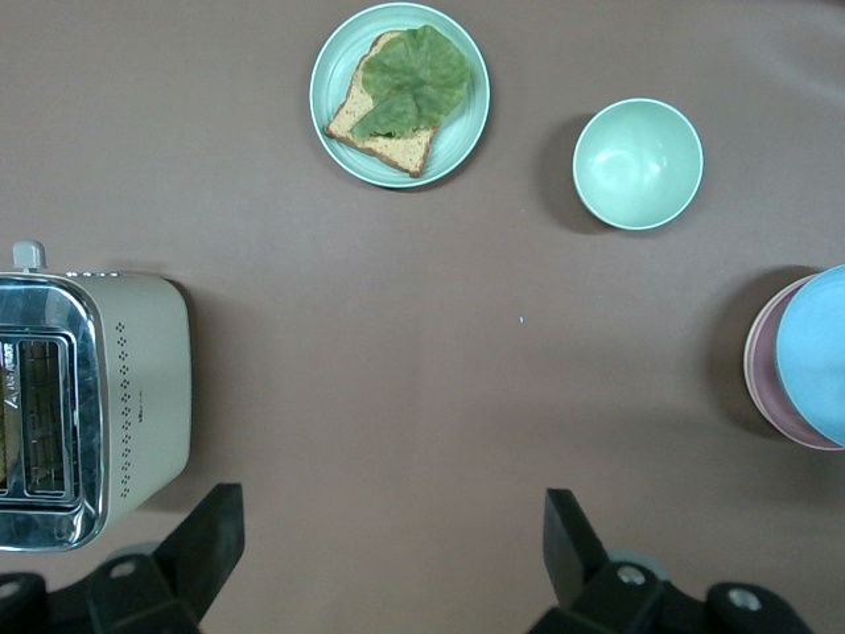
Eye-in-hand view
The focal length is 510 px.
i wonder if the green bowl at (638, 164) is wider than 9 inches
no
Identify the one closer to the camera: the toaster at (95, 344) or the green bowl at (638, 164).
The nearer one is the toaster.
How far is the green bowl at (638, 164) to the toaster at (95, 344)?
Best guess: 22.8 inches.
